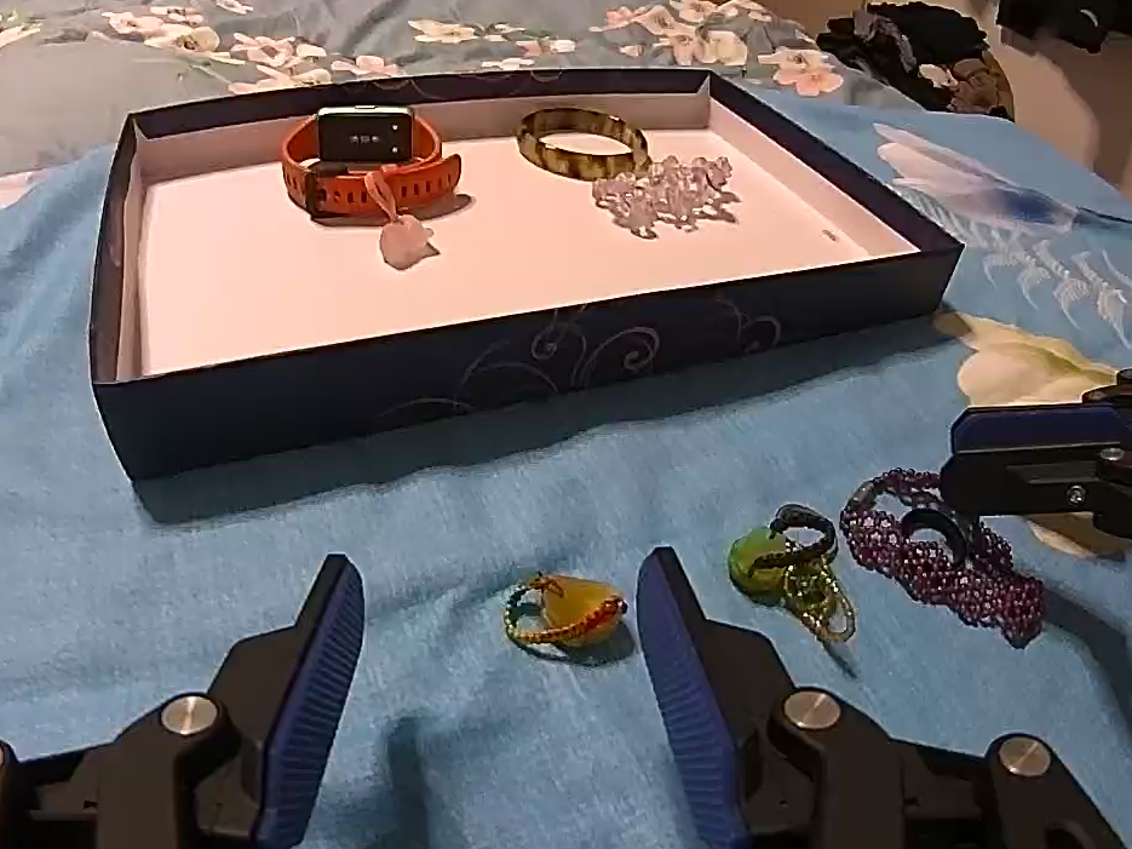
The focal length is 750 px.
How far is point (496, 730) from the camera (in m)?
0.135
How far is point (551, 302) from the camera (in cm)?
24.5
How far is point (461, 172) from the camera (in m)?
0.312
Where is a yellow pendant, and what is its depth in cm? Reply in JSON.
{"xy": [553, 608], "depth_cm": 15.1}
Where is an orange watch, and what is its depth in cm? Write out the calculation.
Location: (325, 193)
Endpoints: (282, 169), (461, 165)
Size in pixels = sqrt((461 - 282)^2 + (169 - 165)^2) = 179 px
True size ≈ 6.9 cm
Depth = focal length * true size / size in pixels = 750 * 6.9 / 179 = 28.9 cm
